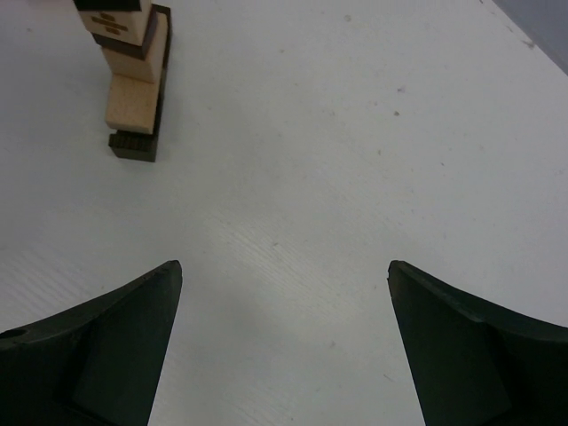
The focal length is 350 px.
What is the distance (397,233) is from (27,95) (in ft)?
1.049

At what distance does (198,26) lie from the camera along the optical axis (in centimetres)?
29.2

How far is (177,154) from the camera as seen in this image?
0.924 feet

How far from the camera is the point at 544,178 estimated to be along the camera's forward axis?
0.377 meters

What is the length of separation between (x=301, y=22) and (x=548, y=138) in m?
0.300

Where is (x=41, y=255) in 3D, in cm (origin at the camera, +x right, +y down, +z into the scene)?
(-17.8, 2.6, 24.6)

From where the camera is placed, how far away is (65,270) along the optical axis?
25.0cm

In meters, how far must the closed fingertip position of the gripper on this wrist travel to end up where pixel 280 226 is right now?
0.150

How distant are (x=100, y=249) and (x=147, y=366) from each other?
17.7cm

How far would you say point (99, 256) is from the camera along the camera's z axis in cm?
25.7

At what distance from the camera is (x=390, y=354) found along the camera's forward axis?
31.3 cm

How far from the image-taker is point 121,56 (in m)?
0.215

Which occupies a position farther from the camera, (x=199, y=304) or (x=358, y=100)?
(x=358, y=100)

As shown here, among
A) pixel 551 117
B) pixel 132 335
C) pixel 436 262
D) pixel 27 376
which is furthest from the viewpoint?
pixel 551 117

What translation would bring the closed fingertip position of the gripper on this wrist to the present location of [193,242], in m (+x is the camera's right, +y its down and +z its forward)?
(-0.077, 0.001, 0.128)

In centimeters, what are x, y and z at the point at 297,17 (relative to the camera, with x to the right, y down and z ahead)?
(0.6, -18.5, 31.8)

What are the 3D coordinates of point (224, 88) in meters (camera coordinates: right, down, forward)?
(-0.057, -0.110, 0.295)

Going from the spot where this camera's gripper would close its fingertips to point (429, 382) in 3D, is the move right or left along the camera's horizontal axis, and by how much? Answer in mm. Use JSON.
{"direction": "right", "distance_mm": 45}

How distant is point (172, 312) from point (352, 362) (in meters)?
0.214

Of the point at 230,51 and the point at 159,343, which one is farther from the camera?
the point at 230,51

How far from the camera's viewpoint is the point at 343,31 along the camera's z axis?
0.329 m

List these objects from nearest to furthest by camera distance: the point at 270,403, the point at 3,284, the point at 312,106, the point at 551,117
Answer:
1. the point at 3,284
2. the point at 270,403
3. the point at 312,106
4. the point at 551,117

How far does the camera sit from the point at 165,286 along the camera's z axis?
128mm

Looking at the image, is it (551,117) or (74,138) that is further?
(551,117)

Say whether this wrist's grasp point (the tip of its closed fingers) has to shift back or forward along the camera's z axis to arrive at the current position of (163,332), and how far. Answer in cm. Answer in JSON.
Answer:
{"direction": "back", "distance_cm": 2.3}

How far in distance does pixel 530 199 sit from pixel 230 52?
33.9 cm
